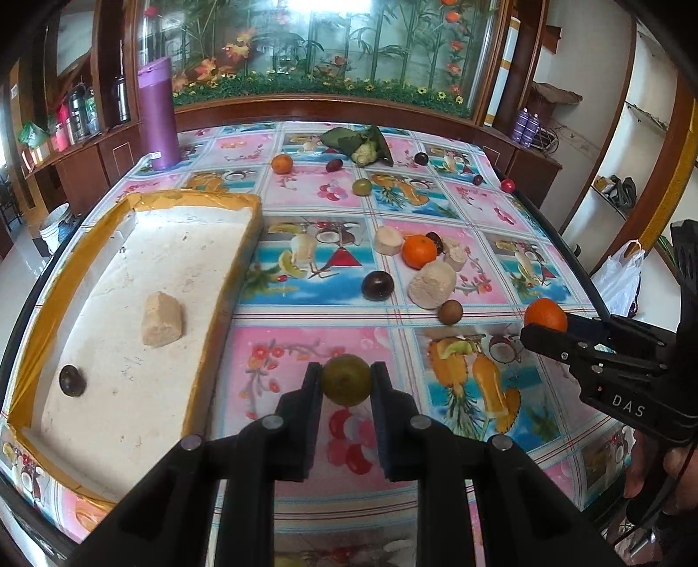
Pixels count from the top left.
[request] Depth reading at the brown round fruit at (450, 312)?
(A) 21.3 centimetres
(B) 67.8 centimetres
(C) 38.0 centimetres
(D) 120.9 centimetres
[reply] A
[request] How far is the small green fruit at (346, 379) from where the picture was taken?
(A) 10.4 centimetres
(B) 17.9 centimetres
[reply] A
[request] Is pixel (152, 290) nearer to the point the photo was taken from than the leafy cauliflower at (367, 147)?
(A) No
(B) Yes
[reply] B
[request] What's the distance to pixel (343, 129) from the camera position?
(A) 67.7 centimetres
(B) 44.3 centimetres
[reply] B
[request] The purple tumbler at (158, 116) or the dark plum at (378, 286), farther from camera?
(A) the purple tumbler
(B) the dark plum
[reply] A
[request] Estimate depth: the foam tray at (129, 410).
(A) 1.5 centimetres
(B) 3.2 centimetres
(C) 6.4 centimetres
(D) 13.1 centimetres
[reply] D
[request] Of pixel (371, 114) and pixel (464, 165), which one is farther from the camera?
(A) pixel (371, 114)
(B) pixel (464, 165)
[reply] A
